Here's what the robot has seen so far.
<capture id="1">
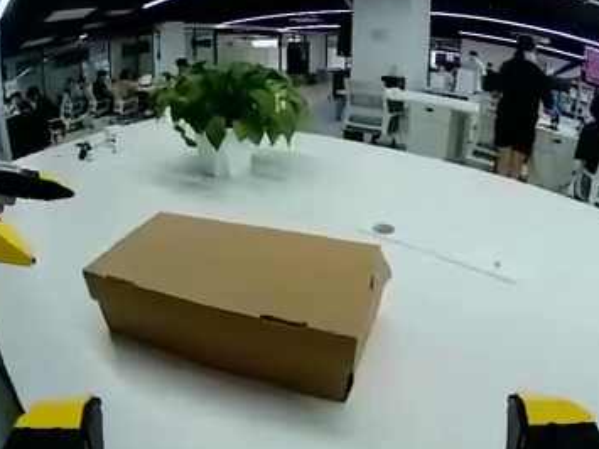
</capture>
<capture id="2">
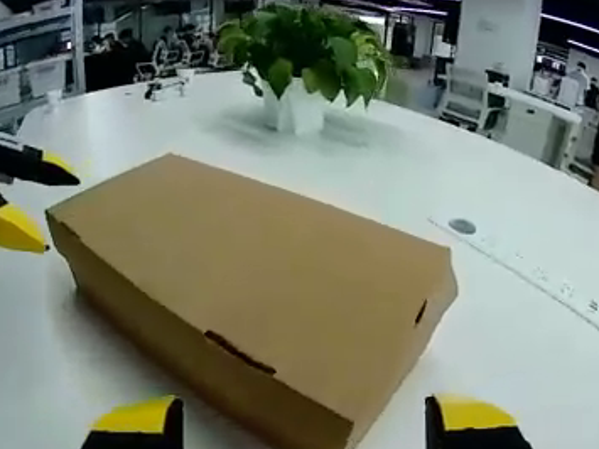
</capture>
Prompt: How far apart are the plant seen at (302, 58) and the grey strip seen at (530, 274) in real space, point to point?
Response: 21.5 inches.

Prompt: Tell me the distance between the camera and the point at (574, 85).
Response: 144.7 inches.

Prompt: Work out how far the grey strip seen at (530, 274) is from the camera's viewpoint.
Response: 14.3 inches.

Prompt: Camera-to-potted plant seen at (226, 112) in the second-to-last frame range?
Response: 30.5 inches.

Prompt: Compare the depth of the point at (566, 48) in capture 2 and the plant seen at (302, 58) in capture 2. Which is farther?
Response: The point at (566, 48) in capture 2.

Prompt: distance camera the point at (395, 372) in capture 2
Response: 6.0 inches.

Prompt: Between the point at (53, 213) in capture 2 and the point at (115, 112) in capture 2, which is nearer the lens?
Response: The point at (53, 213) in capture 2.

